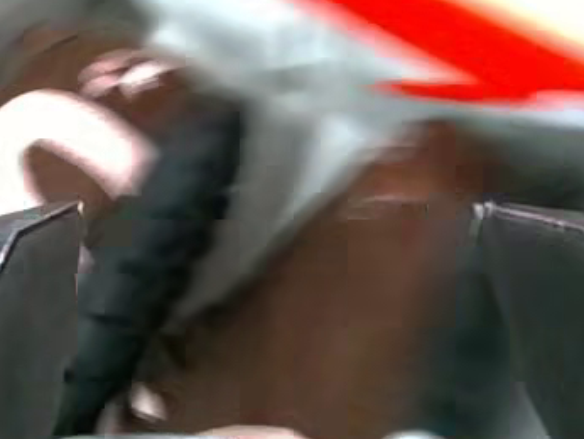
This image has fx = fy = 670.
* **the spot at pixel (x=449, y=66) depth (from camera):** 0.137 meters
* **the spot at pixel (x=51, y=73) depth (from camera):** 0.143 meters
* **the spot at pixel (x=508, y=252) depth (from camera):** 0.096 meters
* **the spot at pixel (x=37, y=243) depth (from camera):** 0.079 meters
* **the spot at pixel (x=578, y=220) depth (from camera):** 0.083 meters
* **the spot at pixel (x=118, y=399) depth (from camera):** 0.150 meters
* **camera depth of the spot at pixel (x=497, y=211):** 0.100 meters
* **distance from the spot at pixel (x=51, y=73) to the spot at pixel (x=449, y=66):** 0.085 meters
